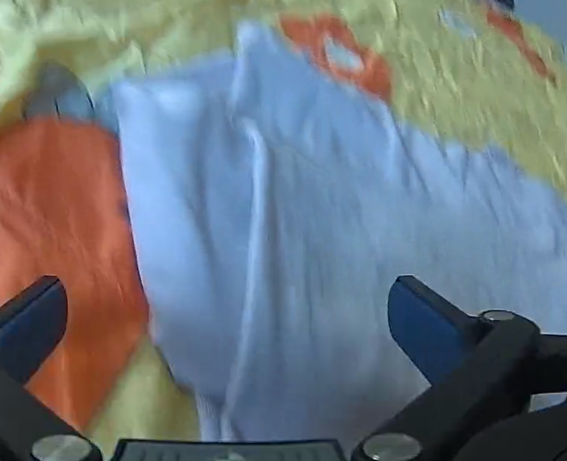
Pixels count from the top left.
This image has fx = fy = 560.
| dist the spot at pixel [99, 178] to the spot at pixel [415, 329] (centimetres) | 14.8 |
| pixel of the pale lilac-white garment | [346, 190] |
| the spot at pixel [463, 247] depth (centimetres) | 31.4 |
